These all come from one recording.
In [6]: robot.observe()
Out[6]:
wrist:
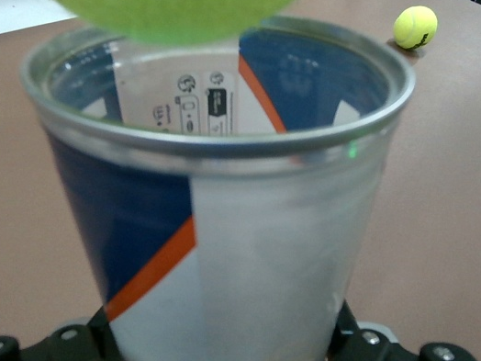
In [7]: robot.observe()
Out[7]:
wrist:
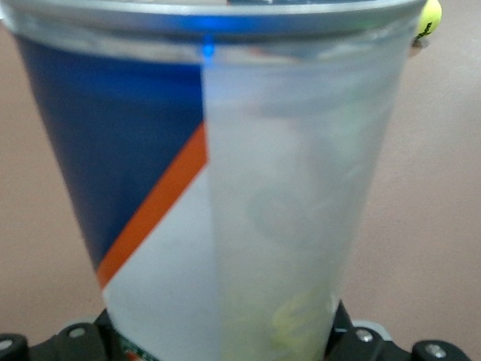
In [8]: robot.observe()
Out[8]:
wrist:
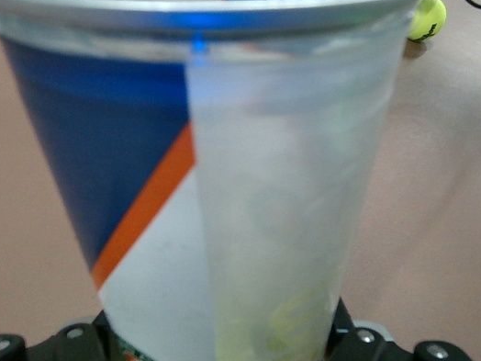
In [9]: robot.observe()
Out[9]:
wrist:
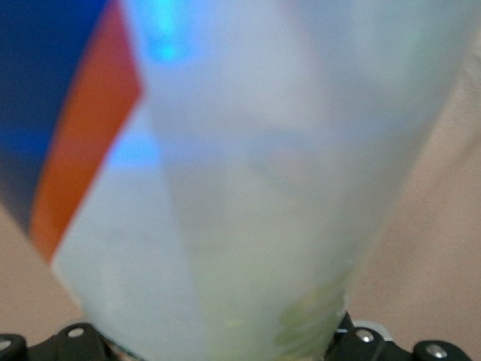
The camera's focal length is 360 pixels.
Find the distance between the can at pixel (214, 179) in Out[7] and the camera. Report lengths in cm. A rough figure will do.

8 cm.

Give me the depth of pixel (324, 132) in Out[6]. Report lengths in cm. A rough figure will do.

8 cm.

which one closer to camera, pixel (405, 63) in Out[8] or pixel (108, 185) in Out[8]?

Pixel (108, 185) in Out[8].

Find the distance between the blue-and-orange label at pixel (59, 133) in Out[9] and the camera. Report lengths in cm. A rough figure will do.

9 cm.

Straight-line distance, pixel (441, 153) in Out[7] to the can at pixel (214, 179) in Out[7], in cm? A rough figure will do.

38 cm.

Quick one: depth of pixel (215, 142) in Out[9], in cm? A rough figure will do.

9 cm.

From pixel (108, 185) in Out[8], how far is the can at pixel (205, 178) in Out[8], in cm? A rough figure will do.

2 cm.

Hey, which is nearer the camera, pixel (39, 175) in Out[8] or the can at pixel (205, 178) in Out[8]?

The can at pixel (205, 178) in Out[8].

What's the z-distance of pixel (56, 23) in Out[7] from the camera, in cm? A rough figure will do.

7 cm.

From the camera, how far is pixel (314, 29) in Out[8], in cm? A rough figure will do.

7 cm.

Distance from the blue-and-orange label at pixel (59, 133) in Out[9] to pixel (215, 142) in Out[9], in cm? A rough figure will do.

4 cm.

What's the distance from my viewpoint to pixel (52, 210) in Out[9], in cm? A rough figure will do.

10 cm.

